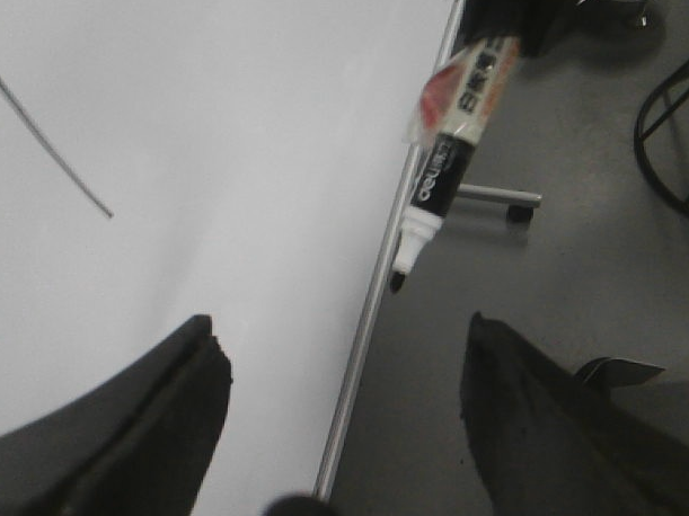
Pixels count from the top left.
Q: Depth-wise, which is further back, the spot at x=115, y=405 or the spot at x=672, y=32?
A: The spot at x=672, y=32
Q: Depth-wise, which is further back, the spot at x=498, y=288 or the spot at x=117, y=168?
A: The spot at x=498, y=288
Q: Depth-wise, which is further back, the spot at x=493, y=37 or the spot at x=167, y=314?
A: The spot at x=167, y=314
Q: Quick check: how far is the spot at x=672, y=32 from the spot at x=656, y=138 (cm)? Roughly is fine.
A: 35cm
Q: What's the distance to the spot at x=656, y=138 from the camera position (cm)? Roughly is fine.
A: 130cm
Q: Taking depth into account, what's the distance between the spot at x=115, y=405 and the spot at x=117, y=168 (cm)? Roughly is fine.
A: 30cm
